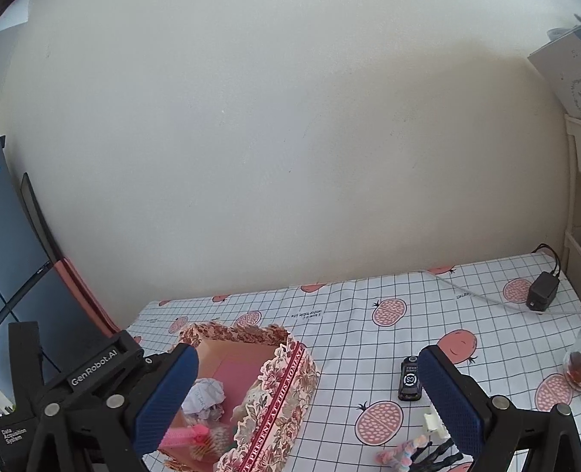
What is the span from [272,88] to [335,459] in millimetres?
648

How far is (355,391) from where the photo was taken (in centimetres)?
33.4

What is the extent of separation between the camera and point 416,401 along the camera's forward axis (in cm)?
27.7

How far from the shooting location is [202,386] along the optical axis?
360 mm

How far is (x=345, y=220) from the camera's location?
58.1cm

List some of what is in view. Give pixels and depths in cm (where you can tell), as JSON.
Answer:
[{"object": "black figurine", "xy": [419, 470], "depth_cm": 17.4}, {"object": "black toy car", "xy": [409, 379], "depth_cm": 28.7}, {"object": "black adapter", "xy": [541, 291]}, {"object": "pastel twisted cord", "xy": [400, 452]}]

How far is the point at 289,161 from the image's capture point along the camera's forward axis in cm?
55.9

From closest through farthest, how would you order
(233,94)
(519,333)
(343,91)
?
1. (519,333)
2. (343,91)
3. (233,94)

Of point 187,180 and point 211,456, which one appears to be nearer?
point 211,456

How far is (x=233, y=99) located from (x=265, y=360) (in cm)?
53.8

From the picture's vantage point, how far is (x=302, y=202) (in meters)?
0.597

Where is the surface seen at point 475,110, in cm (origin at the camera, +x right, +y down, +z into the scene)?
(34.2, -25.5, 36.9)

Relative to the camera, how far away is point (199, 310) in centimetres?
72.5

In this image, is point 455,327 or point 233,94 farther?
point 233,94

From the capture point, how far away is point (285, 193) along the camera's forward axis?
59.9 centimetres

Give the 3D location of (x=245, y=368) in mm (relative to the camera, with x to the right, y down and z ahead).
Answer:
(-90, 251, 457)

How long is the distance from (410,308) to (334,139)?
359 mm

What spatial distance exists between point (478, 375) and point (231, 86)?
27.64 inches
